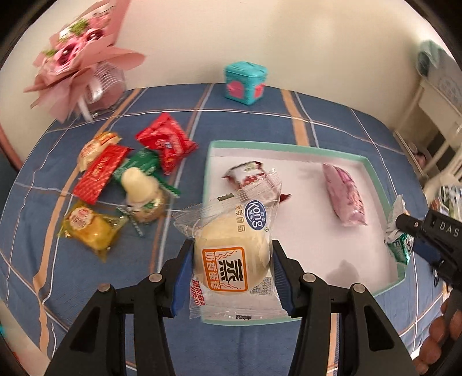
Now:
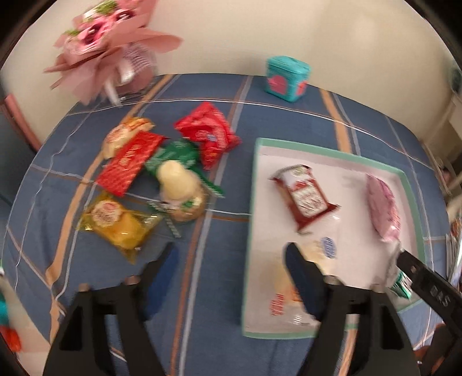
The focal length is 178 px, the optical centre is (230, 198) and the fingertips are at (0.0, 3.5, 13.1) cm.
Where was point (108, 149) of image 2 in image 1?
[82, 162]
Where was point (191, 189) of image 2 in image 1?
[150, 192]
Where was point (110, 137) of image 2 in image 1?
[84, 151]
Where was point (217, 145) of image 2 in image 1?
[174, 151]
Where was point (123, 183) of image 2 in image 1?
[95, 192]
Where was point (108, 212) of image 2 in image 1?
[82, 217]
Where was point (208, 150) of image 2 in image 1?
[166, 156]
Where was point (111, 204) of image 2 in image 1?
[84, 210]
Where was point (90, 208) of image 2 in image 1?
[68, 215]
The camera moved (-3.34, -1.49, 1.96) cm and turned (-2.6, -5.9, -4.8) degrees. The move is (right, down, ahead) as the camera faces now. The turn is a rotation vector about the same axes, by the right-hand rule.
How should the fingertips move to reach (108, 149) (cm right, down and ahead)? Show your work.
Same point in image 1: (82, 162)
Lens distortion: too large to triangulate
Estimated depth ≈ 23.4 cm
Right of the camera ≈ -20.1 cm
Down from the camera ≈ -8.2 cm
From the fingertips = (right, down, depth) - fingertips = (-20.1, -8.2, 23.4) - (0.0, 3.5, 13.1) = (-20.1, -11.7, 10.3) cm
Would the fingertips close on that exact spot? no
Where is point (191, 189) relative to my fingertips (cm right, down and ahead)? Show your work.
Same point in image 1: (150, 192)
Lens distortion: too large to triangulate
Estimated depth ≈ 19.6 cm
Right of the camera = (x - centre x) × depth / focal length = (191 - 230) × 19.6 / 178 = -4.3 cm
Down from the camera = (y - centre y) × depth / focal length = (189 - 198) × 19.6 / 178 = -1.0 cm
From the fingertips = (right, down, depth) - fingertips = (-4.3, -1.0, 19.6) - (0.0, 3.5, 13.1) = (-4.3, -4.5, 6.5) cm
Would the fingertips close on that exact spot? no
